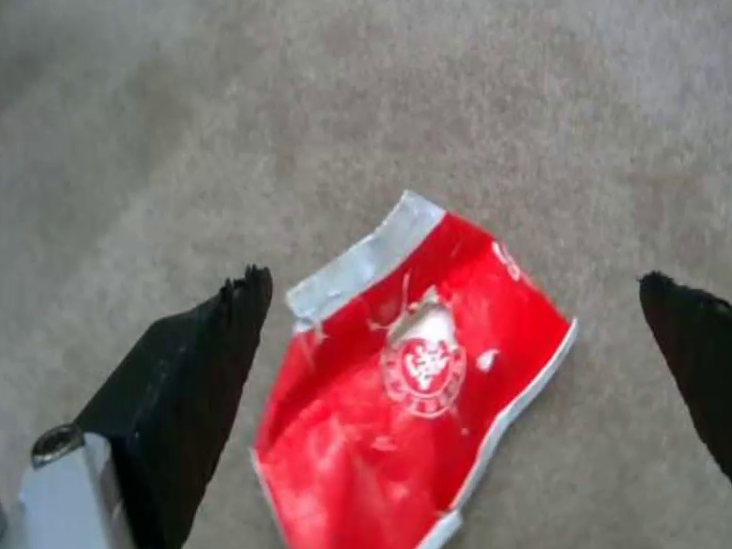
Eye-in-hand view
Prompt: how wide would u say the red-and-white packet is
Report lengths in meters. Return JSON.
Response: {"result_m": 0.097}

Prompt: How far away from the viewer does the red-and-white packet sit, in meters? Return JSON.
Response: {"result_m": 0.210}

